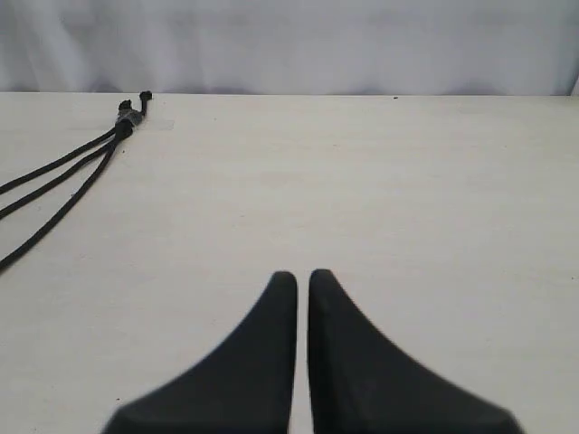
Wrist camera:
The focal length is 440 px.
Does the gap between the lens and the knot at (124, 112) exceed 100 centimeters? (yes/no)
no
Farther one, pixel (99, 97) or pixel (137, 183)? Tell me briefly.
Farther: pixel (99, 97)
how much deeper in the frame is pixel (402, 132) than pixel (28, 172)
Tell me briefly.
Around 8.1 centimeters deeper.
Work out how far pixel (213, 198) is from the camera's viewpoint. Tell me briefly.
The camera is 46.8 centimeters from pixel (213, 198).
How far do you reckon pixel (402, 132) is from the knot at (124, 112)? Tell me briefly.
Somewhere around 37.0 centimeters.
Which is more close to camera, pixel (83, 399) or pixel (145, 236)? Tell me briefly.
That would be pixel (83, 399).
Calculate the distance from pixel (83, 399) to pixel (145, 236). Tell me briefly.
That's roughly 16.0 centimeters.
